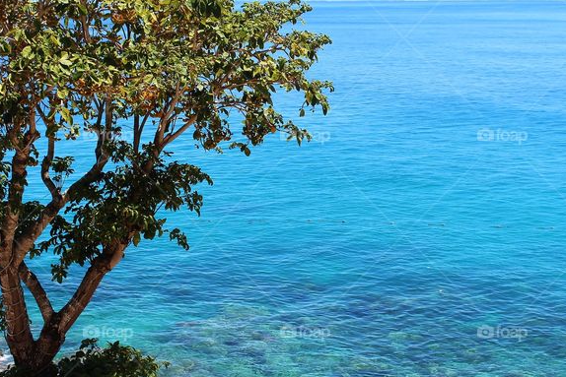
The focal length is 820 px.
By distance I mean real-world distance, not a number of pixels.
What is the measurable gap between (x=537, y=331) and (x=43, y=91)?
1521 centimetres

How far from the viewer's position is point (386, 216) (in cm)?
3105

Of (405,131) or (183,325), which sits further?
(405,131)

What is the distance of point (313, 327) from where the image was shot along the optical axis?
744 inches

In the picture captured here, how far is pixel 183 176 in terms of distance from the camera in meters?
7.41

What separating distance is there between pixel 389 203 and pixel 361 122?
20152mm

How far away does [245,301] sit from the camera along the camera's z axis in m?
20.7

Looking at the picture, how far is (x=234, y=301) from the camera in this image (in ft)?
67.9

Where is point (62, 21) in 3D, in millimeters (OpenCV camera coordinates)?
(-2002, -1523, 7399)

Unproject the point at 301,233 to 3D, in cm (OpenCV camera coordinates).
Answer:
(62, 154, 2806)

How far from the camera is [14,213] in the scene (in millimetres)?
6885

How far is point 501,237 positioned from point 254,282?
9.90 m

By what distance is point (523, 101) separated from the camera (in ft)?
192

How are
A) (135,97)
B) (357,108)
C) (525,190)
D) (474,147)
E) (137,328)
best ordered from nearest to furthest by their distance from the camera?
(135,97), (137,328), (525,190), (474,147), (357,108)

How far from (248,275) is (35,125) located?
16.9 meters

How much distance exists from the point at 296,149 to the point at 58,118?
40368mm

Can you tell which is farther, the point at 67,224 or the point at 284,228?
the point at 284,228

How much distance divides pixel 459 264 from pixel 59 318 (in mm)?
18461

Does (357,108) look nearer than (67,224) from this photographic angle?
No

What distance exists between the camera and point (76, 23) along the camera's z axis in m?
6.81

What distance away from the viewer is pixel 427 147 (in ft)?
150

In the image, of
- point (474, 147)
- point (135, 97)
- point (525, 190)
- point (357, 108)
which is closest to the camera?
point (135, 97)

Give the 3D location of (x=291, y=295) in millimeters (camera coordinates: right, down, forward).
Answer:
(216, 2762, 21218)
